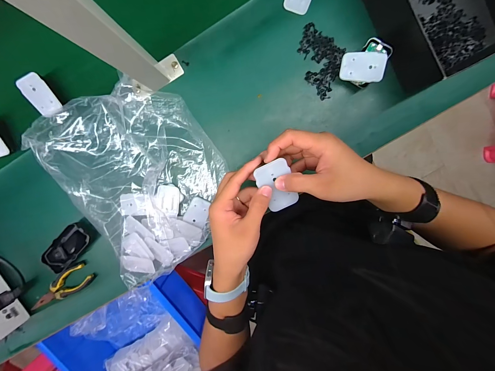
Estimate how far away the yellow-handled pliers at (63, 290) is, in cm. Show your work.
Edge pixels: (34, 310), (87, 275)
True size parallel to the image plane ≈ 13.4 cm
Apparent size = √((87 − 34)² + (310 − 275)²) = 64 px
Focal length ≈ 230 px
Depth = focal length × true size / apparent size = 230 × 13.4 / 64 = 48.2 cm
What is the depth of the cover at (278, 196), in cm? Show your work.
Edge pixels: (267, 163), (287, 207)
True size parallel to the image plane ≈ 6.1 cm
Apparent size = √((287 − 267)² + (207 − 163)²) = 48 px
Depth = focal length × true size / apparent size = 230 × 6.1 / 48 = 29.2 cm
